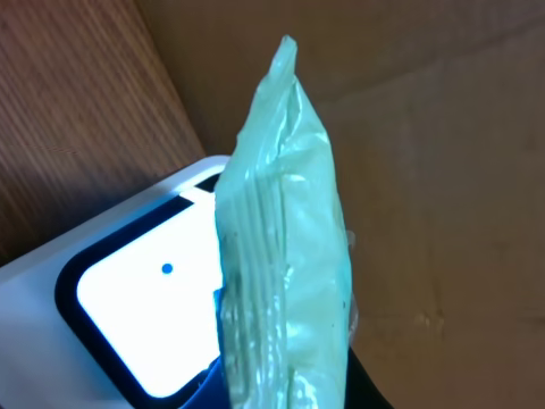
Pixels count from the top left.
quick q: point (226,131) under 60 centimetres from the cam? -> yes
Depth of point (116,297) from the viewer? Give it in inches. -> Somewhere near 5.2 inches.
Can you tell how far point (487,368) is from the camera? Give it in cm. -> It's about 20.9 centimetres away.
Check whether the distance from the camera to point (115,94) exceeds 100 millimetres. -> yes
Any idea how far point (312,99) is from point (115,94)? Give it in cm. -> Approximately 11.7 centimetres.
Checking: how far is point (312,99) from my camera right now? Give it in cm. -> Depth: 20.4 centimetres.
